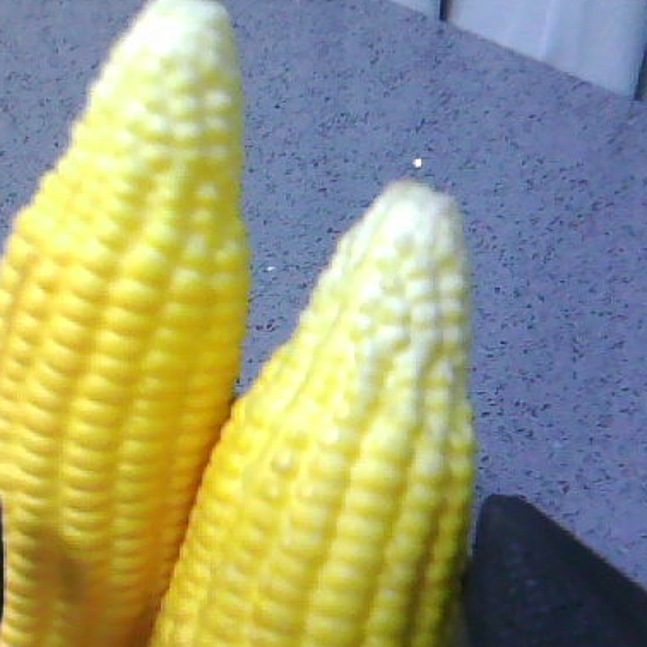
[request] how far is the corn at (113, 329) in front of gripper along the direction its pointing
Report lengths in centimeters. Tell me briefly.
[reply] Roughly 0.6cm ahead of the tips.
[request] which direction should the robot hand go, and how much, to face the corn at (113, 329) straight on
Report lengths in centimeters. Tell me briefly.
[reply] Correction is 1.8cm to the left and 3.2cm up.
